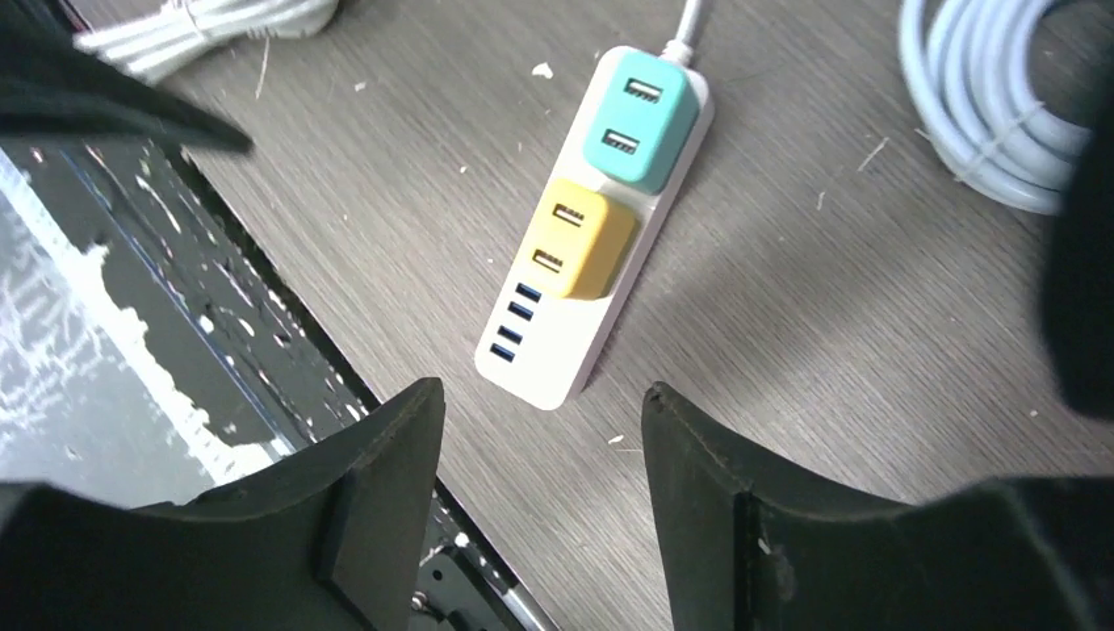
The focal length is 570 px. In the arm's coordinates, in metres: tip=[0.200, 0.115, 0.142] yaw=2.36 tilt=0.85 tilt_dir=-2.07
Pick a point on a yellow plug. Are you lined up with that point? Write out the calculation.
Yellow plug: pixel (582, 229)
Going straight down, the gripper lands at: (625, 342)
Error right in the picture ≈ -0.002 m
Error up in the picture ≈ 0.047 m
Picture right, in the arm's axes = (cos(yaw), sin(yaw)) = (cos(2.36), sin(2.36)) = (-0.710, 0.704)
Picture up, in the arm's axes = (-sin(yaw), cos(yaw)) = (-0.704, -0.710)
Move = error right × picture right + error up × picture up = -0.002 × (-0.710, 0.704) + 0.047 × (-0.704, -0.710) = (-0.032, -0.035) m
Goal = tip + move = (0.200, 0.115) + (-0.032, -0.035) = (0.168, 0.080) m
Length of the move = √((-0.032)² + (-0.035)²) = 0.047 m
Lined up (within 0.02 m)? 0.047 ≥ 0.02, so no
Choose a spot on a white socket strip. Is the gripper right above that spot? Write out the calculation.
White socket strip: pixel (566, 331)
Going straight down, the gripper lands at: (625, 342)
Error right in the picture ≈ -0.021 m
Error up in the picture ≈ 0.007 m
Picture right, in the arm's axes = (cos(yaw), sin(yaw)) = (cos(2.36), sin(2.36)) = (-0.710, 0.704)
Picture up, in the arm's axes = (-sin(yaw), cos(yaw)) = (-0.704, -0.710)
Move = error right × picture right + error up × picture up = -0.021 × (-0.710, 0.704) + 0.007 × (-0.704, -0.710) = (0.010, -0.020) m
Goal = tip + move = (0.200, 0.115) + (0.010, -0.020) = (0.210, 0.095) m
Length of the move = √(0.010² + (-0.020)²) = 0.022 m
Lined up (within 0.02 m)? 0.022 ≥ 0.02, so no
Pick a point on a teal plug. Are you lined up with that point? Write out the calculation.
Teal plug: pixel (648, 112)
Going straight down, the gripper lands at: (625, 342)
Error right in the picture ≈ 0.021 m
Error up in the picture ≈ 0.085 m
Picture right, in the arm's axes = (cos(yaw), sin(yaw)) = (cos(2.36), sin(2.36)) = (-0.710, 0.704)
Picture up, in the arm's axes = (-sin(yaw), cos(yaw)) = (-0.704, -0.710)
Move = error right × picture right + error up × picture up = 0.021 × (-0.710, 0.704) + 0.085 × (-0.704, -0.710) = (-0.075, -0.046) m
Goal = tip + move = (0.200, 0.115) + (-0.075, -0.046) = (0.125, 0.069) m
Length of the move = √((-0.075)² + (-0.046)²) = 0.088 m
Lined up (within 0.02 m)? 0.088 ≥ 0.02, so no
